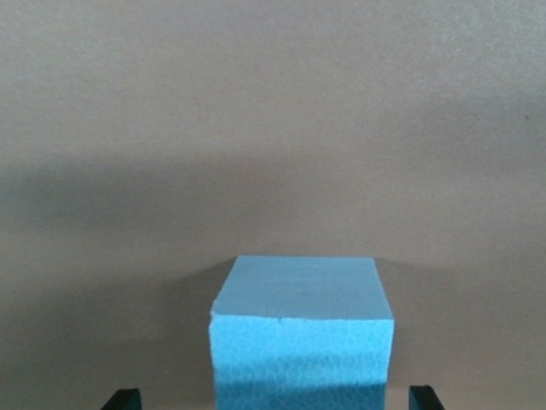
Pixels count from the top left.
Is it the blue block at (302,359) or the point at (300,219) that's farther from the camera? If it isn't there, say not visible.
point at (300,219)

